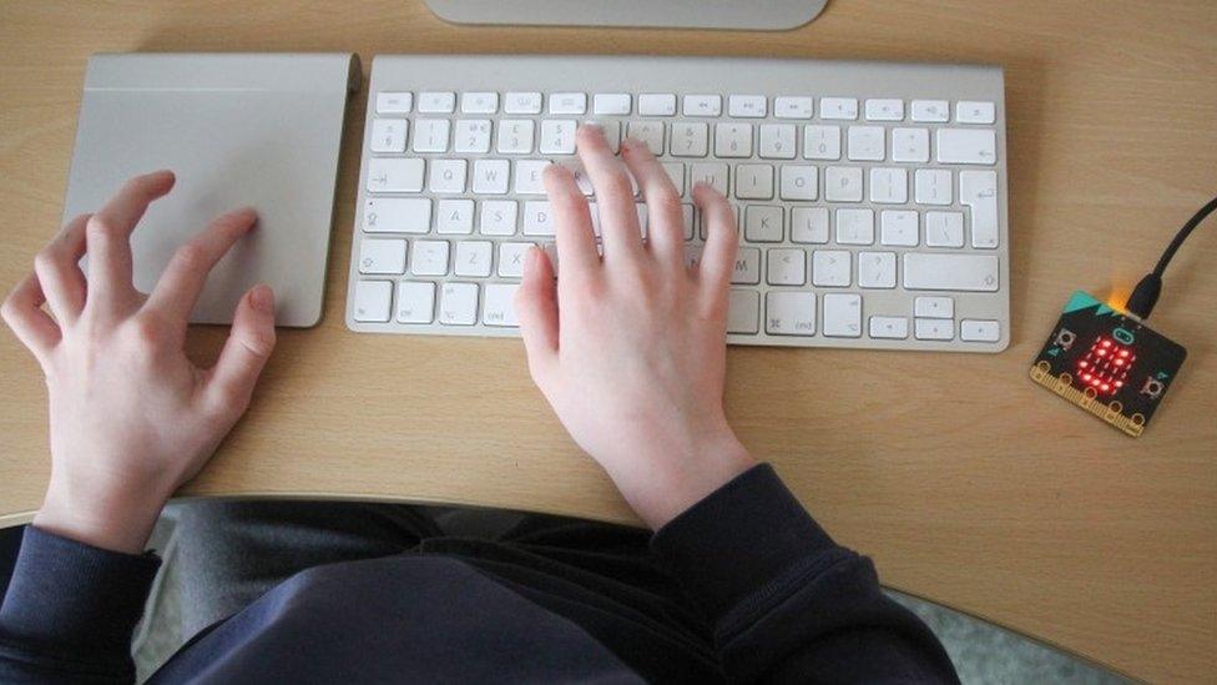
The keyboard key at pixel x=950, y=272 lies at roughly 0.48 m from the camera.
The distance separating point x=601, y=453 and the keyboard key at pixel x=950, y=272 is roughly 0.17 m.
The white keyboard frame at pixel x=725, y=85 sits 0.50 m from the camera.
